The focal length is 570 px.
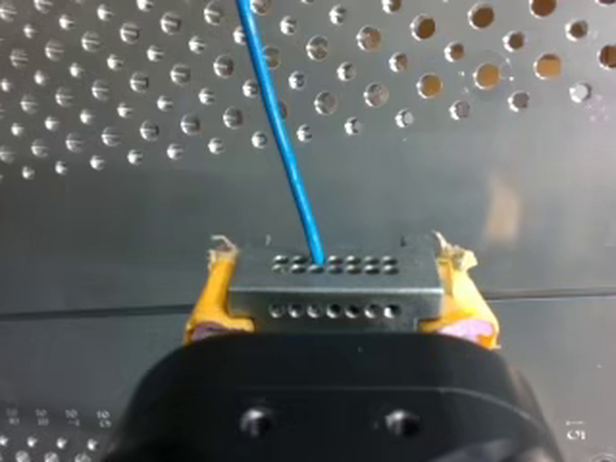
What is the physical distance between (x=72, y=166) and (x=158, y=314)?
0.256 ft

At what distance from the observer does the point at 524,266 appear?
0.689 ft

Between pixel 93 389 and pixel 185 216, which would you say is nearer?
pixel 185 216

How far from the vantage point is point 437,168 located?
213 mm

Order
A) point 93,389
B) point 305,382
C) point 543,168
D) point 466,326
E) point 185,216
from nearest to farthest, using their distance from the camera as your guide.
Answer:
point 305,382 → point 466,326 → point 543,168 → point 185,216 → point 93,389

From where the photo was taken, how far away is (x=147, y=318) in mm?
272

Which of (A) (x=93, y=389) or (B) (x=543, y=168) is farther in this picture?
(A) (x=93, y=389)

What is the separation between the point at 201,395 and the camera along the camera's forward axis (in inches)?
3.08

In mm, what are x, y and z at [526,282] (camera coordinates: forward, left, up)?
(211, -81, -19)

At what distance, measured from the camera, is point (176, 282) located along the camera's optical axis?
0.263 m

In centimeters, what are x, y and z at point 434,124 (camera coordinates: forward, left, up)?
(21.1, -4.6, 3.9)

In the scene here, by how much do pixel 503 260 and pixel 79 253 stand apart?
0.192 m

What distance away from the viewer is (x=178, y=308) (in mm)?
265

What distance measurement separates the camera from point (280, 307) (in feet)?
0.392

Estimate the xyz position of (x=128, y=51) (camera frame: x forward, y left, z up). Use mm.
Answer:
(246, 75, 75)

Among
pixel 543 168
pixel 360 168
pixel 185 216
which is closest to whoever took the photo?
pixel 543 168

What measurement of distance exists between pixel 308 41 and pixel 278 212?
6.8 cm

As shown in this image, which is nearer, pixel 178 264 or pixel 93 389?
pixel 178 264

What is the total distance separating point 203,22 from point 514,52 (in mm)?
120

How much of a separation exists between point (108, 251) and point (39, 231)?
0.128 ft

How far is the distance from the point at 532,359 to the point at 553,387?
0.013 m

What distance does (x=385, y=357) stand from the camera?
83 mm

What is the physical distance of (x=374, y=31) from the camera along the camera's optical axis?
0.694 feet
